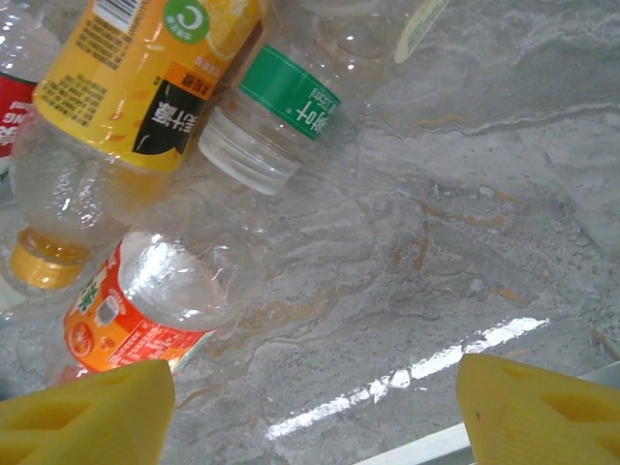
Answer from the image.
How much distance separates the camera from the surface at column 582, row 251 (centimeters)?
I'd say 15.5 cm.
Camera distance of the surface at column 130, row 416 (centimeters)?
The camera is 7.4 cm from the surface at column 130, row 416.
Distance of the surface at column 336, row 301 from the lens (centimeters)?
It's about 18.3 cm away.
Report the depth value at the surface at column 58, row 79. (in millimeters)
141 mm, roughly.
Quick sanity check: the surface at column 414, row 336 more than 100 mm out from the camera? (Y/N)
Y.
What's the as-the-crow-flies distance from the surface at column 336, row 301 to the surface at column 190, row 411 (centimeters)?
~10.7 cm
